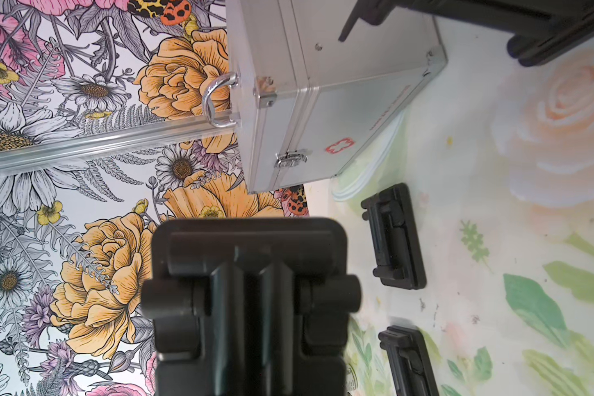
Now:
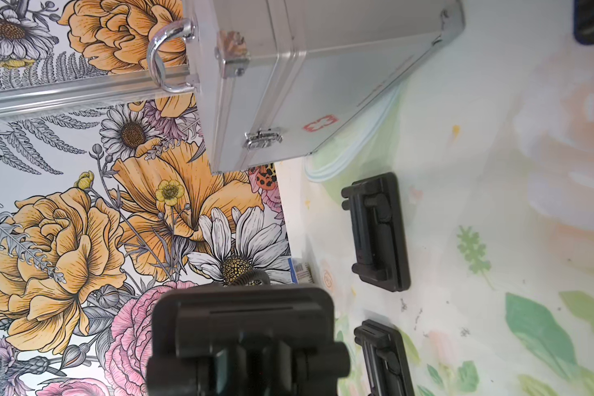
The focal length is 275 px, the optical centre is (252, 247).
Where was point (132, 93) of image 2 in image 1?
[183, 135]
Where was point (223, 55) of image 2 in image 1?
[258, 92]
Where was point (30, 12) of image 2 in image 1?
[114, 77]
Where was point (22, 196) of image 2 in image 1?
[91, 219]
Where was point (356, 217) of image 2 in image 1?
[374, 224]
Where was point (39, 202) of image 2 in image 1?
[103, 224]
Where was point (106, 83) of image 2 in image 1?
[163, 127]
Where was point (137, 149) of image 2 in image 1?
[184, 180]
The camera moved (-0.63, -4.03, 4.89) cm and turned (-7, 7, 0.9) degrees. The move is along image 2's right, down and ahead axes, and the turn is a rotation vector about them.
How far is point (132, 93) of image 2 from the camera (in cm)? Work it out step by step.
Match in image 1: (183, 135)
Lens distortion: small, but non-square pixels can throw off triangulation
Depth by eye ≈ 61.0 cm
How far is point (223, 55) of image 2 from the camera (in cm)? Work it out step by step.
Match in image 1: (258, 92)
Lens distortion: small, but non-square pixels can throw off triangulation
Depth by eye ≈ 15.4 cm
